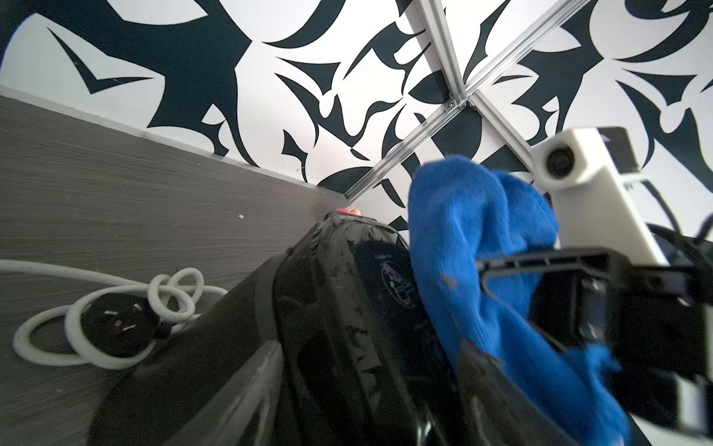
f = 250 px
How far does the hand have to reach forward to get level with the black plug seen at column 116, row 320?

3.0 in more.

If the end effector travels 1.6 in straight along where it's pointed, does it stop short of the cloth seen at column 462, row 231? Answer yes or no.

no

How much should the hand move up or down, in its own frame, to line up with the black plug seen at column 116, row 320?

For the arm to point straight at the black plug seen at column 116, row 320, its up/down shift in the end effector's frame is 2.7 in down.

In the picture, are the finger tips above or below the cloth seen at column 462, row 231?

The finger tips appear below the cloth seen at column 462, row 231 in the picture.

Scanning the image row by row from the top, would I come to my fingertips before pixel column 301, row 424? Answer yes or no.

Yes.

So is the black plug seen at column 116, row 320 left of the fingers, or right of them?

It's left for the black plug seen at column 116, row 320.

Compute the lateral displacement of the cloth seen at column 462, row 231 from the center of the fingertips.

Roughly 1.6 in to the right for the cloth seen at column 462, row 231.

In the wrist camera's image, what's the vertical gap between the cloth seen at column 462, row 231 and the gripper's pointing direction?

1.4 in up relative to the gripper axis.

